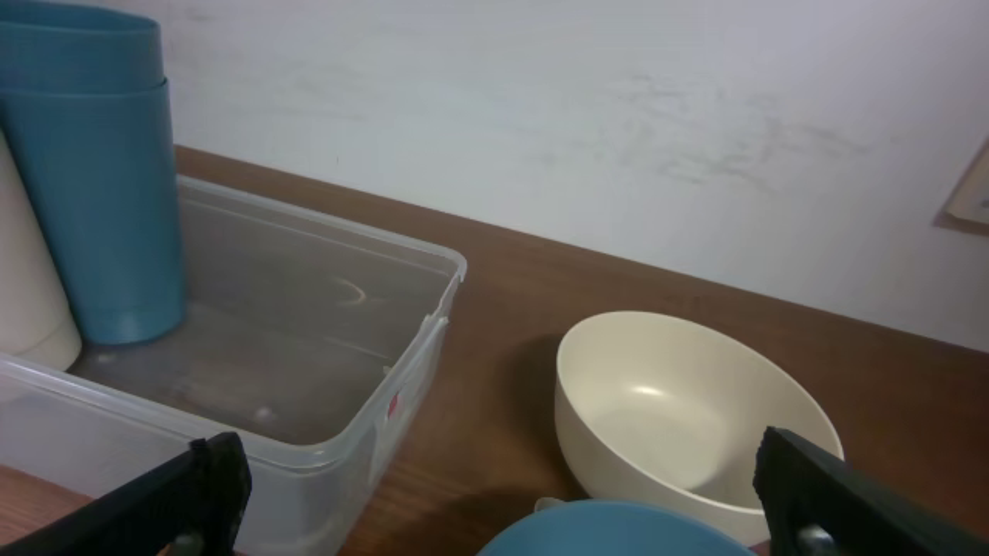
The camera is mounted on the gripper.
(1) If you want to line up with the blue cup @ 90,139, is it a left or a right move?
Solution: left
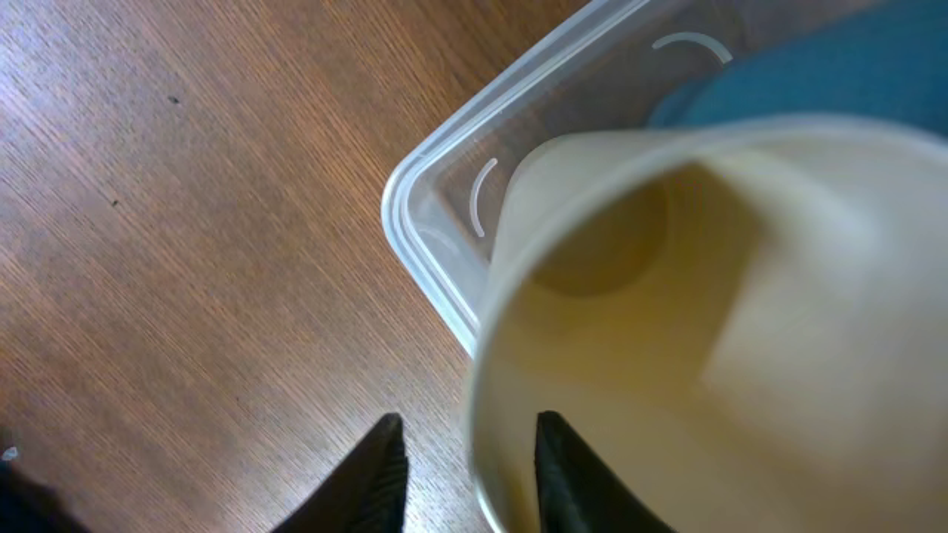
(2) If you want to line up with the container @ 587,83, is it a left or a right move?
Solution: right
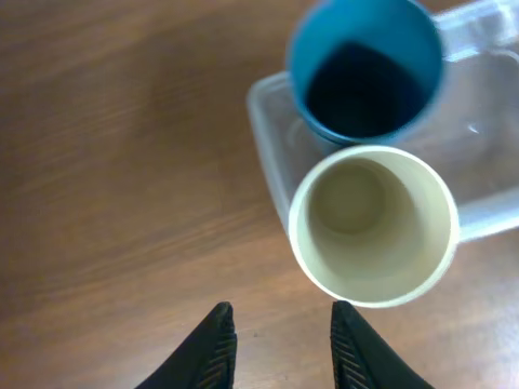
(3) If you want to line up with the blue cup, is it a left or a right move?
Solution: right
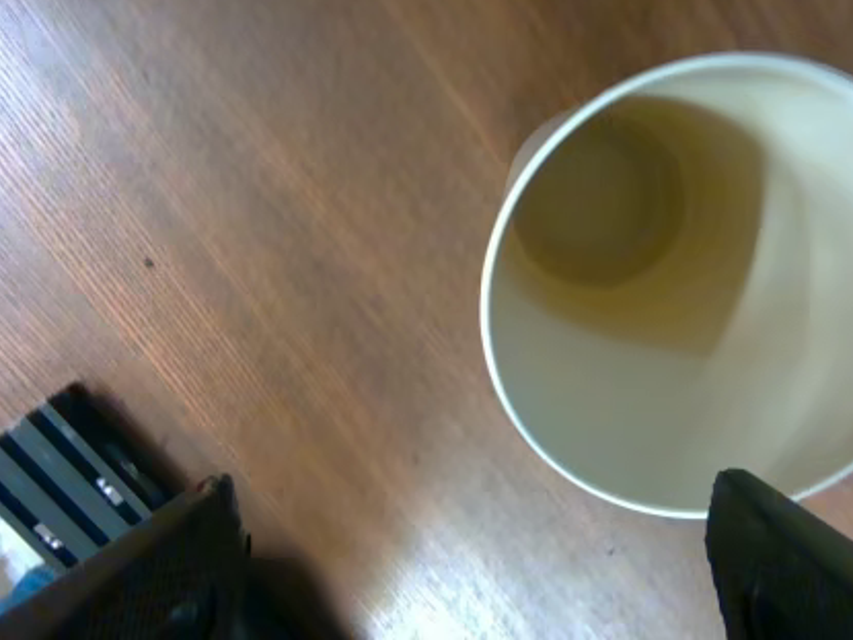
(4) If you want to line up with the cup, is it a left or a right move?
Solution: right
